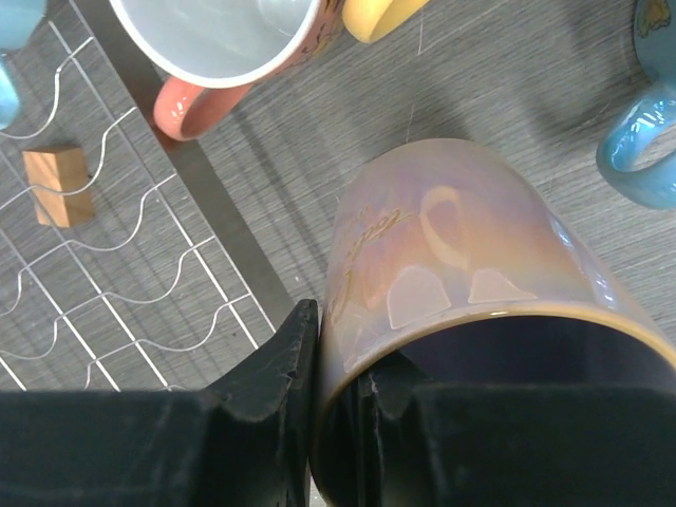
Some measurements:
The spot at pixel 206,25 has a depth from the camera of 19 cm.
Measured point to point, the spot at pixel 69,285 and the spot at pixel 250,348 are 16 cm apart.
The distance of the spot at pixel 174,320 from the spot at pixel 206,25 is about 23 cm.
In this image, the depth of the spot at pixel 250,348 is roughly 34 cm.
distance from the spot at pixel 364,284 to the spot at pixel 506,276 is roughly 3 cm
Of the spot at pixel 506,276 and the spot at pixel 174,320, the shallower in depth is the spot at pixel 506,276.
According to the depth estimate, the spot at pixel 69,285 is 36 cm from the camera.
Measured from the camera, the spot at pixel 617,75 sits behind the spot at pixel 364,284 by 11 cm.
